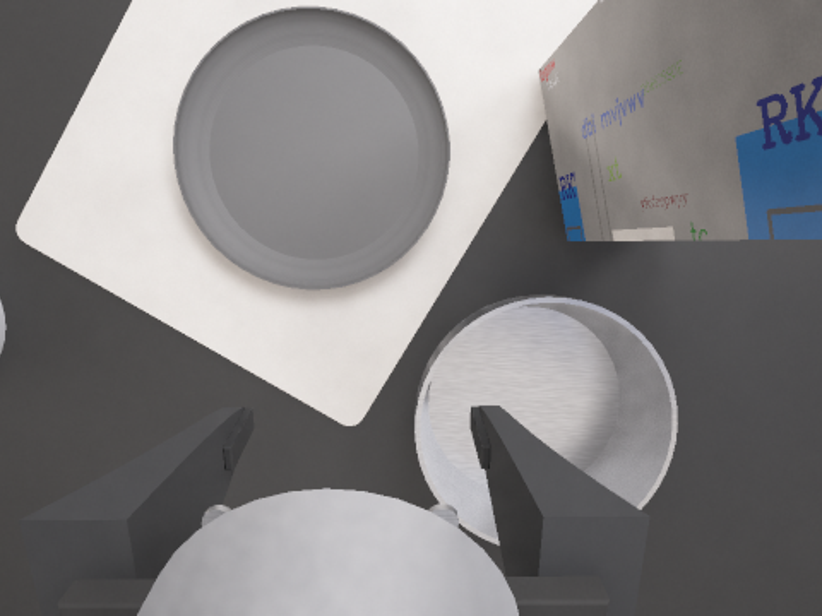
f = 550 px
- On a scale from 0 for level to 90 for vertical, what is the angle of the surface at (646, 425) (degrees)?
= 82
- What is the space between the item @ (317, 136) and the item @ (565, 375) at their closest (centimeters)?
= 5.0
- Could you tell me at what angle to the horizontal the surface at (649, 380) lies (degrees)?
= 85
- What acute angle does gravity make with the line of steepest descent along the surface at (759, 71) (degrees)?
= 0
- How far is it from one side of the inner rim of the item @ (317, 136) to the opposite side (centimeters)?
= 15.4
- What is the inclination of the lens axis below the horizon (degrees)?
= 83
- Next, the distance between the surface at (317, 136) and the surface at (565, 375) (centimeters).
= 20.7
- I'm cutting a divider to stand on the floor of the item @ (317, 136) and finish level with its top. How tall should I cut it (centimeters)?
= 1.0
